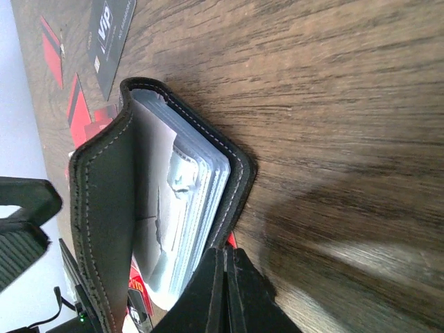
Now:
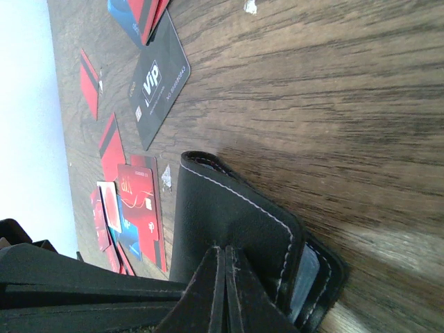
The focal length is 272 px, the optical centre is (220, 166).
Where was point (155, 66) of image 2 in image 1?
[106, 7]
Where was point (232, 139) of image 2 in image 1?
[175, 56]
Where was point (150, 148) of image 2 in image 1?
[110, 96]
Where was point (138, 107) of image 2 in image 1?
[96, 58]
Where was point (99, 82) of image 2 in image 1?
[61, 46]
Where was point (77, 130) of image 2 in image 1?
[47, 107]
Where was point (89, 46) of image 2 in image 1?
[47, 11]
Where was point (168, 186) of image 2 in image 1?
hidden
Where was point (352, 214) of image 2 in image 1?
[271, 86]
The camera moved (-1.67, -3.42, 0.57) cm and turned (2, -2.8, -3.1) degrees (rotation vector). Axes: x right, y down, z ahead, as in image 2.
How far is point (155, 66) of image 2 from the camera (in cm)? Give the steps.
In image 1: (106, 7)
Lens distortion: small
With the camera's turn undone = (106, 7) rotated by (-2, 2.8, 3.1) degrees = (131, 17)
Shift in y = 17 - 66 = -49 px
Pixels from centre = 17 - 166 = -149 px
Depth = (focal length * move down - pixels from centre * move ahead) / shift = (272 * (-3.42) - (-149) * 0.57) / (-49) = (-930.24 - (-84.93)) / (-49) = -845.31 / (-49) = 17.3 cm
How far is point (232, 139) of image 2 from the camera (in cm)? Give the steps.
In image 1: (175, 56)
Lens distortion: small
With the camera's turn undone = (175, 56) rotated by (-2, 2.8, 3.1) degrees = (195, 66)
Shift in y = 66 - 139 = -73 px
Pixels from centre = 66 - 166 = -100 px
Depth = (focal length * move down - pixels from centre * move ahead) / shift = (272 * (-3.42) - (-100) * 0.57) / (-73) = (-930.24 - (-57)) / (-73) = -873.24 / (-73) = 12.0 cm
